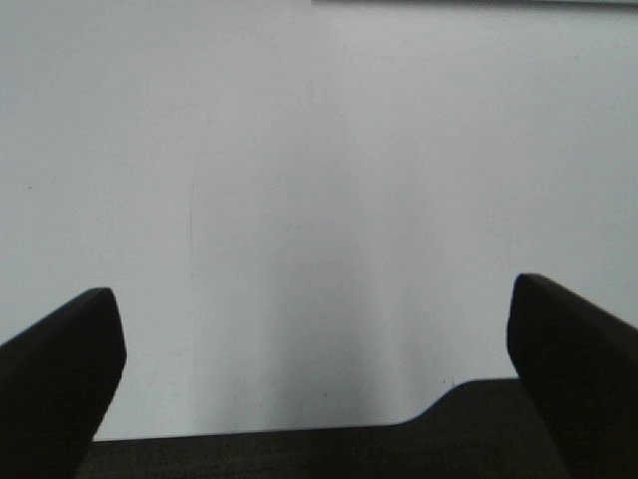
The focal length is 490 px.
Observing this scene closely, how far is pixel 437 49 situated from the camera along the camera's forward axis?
43.5 centimetres

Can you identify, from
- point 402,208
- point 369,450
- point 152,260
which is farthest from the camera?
point 402,208

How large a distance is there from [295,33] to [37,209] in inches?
9.80

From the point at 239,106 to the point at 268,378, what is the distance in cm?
21.1

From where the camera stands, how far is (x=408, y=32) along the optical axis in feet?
1.45

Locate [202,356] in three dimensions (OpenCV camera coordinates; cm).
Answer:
(-7.3, 8.9, 31.5)

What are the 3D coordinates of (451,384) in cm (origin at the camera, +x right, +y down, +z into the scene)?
(8.7, 10.8, 32.0)

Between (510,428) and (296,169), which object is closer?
(510,428)

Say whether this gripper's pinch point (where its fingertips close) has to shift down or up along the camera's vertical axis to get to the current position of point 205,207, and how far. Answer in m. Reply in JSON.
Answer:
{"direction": "up", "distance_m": 0.039}

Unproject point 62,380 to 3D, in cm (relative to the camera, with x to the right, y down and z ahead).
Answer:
(-4.9, 3.1, 9.6)

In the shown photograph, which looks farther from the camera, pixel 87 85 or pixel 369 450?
pixel 87 85

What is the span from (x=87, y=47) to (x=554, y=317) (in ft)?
1.37

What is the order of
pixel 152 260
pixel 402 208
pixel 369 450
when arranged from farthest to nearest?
pixel 402 208, pixel 152 260, pixel 369 450

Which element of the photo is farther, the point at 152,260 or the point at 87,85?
the point at 87,85

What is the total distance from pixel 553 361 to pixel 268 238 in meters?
0.26

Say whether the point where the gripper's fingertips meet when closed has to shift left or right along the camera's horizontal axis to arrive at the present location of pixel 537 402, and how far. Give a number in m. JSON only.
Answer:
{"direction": "right", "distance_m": 0.050}

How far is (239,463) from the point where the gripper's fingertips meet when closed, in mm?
213

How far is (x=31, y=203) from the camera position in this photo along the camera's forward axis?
34.8 cm

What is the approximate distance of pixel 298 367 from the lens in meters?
0.32

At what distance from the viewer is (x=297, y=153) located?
1.255ft

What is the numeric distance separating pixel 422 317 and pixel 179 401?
0.17 m

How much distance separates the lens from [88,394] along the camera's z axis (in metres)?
0.10

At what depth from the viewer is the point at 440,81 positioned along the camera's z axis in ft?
1.38

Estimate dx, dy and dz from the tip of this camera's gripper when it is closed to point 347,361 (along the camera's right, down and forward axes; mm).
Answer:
(20, 62, 200)

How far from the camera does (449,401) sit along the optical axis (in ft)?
1.04

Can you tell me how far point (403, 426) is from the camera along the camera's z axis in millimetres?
309

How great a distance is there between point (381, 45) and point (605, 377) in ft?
1.28
